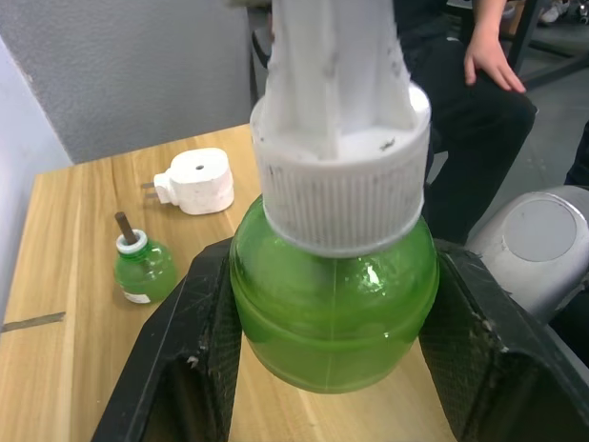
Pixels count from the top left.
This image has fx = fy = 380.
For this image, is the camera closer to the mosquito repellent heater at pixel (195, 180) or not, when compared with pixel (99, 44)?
Yep
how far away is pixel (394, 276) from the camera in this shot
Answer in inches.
2.4 in
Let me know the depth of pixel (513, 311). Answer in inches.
2.4 in
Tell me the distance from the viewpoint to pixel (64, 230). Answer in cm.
37.0 cm
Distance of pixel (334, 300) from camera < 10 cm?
Yep
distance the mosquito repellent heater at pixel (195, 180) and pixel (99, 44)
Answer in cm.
45.6 cm
